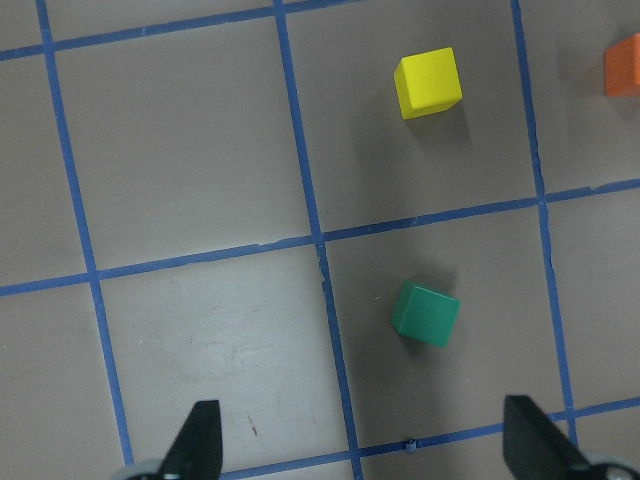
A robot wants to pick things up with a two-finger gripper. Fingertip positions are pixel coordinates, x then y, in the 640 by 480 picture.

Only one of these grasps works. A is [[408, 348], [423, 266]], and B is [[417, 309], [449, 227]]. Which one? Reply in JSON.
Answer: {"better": "A", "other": "finger_hits_object"}

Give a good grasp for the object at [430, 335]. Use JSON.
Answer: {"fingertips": [[420, 344], [432, 277]]}

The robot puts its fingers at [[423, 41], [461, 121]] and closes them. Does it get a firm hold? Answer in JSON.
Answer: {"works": true}

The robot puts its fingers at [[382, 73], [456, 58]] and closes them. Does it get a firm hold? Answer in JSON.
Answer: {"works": true}

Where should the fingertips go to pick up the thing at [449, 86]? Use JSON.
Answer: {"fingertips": [[387, 106], [460, 66]]}

